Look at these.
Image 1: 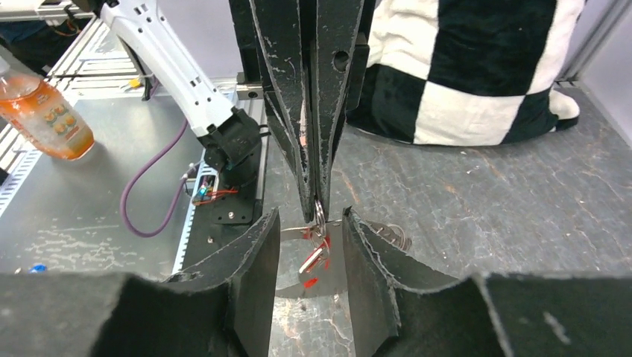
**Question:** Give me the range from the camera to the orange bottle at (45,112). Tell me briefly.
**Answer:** Approximately 54.9 cm.

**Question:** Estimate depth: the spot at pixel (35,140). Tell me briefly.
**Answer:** Close to 58.5 cm.

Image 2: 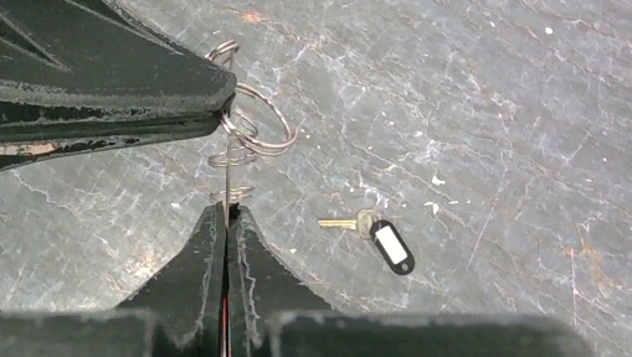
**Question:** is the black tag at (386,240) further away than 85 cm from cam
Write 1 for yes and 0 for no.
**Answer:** 0

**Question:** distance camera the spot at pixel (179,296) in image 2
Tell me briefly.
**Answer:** Maybe 8.3 cm.

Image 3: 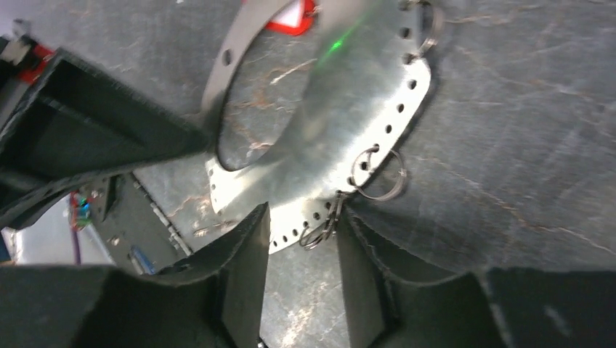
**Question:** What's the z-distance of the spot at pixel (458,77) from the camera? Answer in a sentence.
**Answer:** Its depth is about 11.6 cm.

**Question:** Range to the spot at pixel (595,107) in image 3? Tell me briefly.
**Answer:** Depth: 9.4 cm.

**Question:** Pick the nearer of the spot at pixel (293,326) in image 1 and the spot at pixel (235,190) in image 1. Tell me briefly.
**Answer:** The spot at pixel (293,326) in image 1.

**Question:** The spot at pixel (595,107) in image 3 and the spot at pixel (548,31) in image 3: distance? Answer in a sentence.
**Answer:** That's roughly 2.8 cm.

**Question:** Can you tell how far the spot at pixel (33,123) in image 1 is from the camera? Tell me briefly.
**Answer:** Roughly 54.9 cm.

